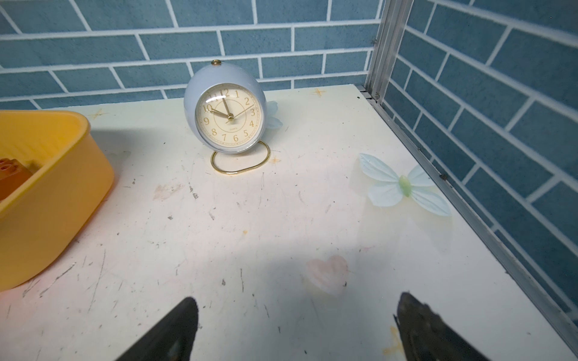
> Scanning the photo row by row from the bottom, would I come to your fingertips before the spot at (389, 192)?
yes
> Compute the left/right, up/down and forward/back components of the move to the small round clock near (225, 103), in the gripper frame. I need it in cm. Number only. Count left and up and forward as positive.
(7.0, 6.5, 16.4)
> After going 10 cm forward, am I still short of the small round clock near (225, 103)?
yes
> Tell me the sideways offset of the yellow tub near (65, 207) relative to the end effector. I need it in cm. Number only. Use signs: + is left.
19.8
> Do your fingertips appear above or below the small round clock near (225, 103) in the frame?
below
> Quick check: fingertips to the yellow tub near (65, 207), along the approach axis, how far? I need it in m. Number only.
0.086
